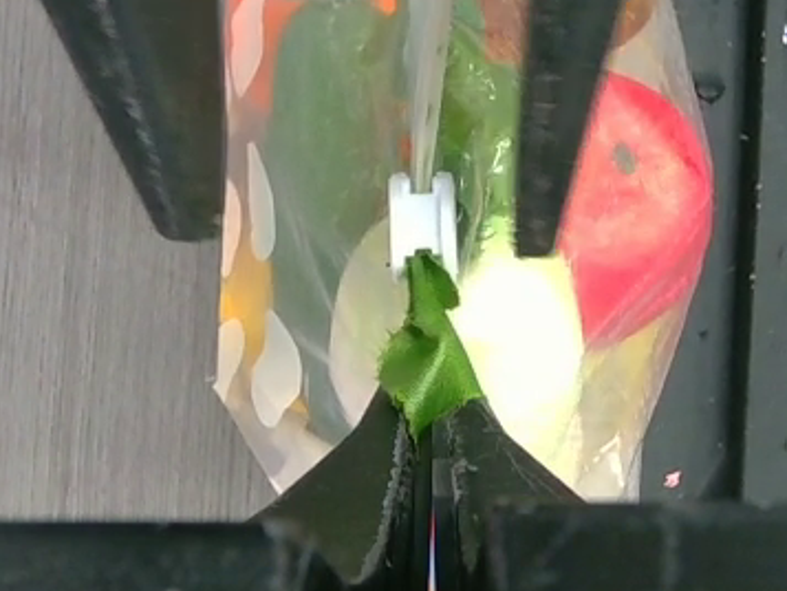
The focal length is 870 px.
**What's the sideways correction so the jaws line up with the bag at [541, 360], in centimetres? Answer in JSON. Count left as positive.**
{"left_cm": -2.0}

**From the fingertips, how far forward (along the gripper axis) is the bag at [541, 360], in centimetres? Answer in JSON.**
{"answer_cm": 1.0}

